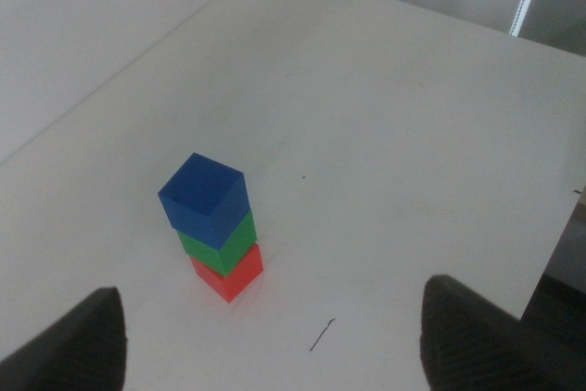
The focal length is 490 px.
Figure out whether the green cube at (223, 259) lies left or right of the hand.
Left
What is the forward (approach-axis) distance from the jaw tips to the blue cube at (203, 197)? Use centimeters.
Approximately 25.2 cm
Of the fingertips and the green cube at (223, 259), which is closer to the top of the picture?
The green cube at (223, 259)
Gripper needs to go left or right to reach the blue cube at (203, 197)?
Left
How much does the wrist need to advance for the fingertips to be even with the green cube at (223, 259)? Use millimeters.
Approximately 276 mm
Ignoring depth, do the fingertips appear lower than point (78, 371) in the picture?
No
